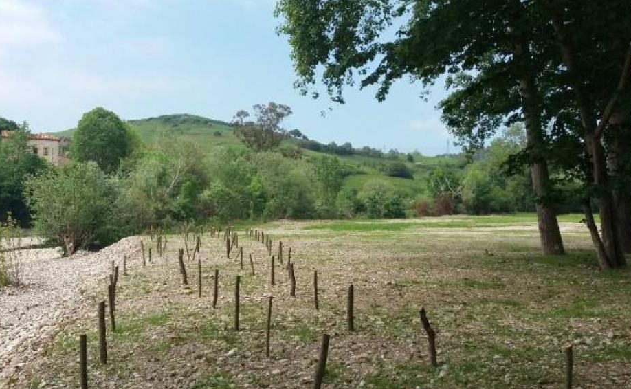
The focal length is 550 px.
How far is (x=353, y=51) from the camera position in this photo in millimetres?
21436

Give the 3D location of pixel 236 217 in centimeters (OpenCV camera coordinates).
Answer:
(-1033, 302, 7151)

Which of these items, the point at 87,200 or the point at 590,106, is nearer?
the point at 590,106

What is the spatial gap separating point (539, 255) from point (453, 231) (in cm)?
2520

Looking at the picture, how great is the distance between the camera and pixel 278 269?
21.9m

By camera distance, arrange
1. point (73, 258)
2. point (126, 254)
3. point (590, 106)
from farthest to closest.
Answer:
point (73, 258) → point (126, 254) → point (590, 106)

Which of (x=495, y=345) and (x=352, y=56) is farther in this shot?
(x=352, y=56)

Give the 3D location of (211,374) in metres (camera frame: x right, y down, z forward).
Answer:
(-1.77, 3.06, 9.26)

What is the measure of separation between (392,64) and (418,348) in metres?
11.4

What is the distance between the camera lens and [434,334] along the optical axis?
10042 millimetres

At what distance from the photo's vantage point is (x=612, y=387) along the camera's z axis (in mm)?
8033

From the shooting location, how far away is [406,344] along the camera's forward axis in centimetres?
1041

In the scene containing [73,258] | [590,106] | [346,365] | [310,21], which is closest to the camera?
[346,365]

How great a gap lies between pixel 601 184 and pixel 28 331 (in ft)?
57.3

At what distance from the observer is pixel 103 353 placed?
10041 millimetres

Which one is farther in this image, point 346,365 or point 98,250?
point 98,250

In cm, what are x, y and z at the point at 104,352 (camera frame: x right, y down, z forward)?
(-393, 295, 1006)

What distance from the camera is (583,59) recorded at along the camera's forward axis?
18.5 metres

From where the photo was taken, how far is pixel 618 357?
943 centimetres

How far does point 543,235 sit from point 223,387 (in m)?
19.7

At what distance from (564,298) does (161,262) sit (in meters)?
17.9

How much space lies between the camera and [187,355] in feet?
33.9

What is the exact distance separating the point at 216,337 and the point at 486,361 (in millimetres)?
5378
